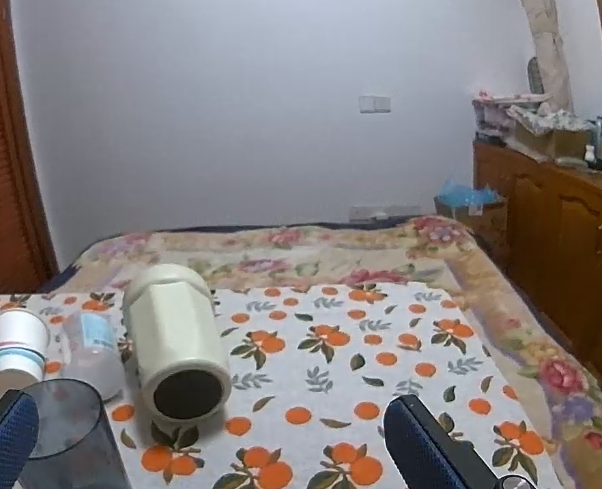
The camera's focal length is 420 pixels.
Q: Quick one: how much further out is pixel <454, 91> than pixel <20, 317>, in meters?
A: 1.82
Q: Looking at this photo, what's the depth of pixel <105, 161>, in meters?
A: 2.19
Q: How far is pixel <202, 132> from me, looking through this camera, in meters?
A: 2.18
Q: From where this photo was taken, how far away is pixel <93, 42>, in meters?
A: 1.94
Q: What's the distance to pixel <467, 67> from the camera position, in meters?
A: 2.12
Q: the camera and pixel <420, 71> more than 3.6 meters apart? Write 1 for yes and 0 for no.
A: 0
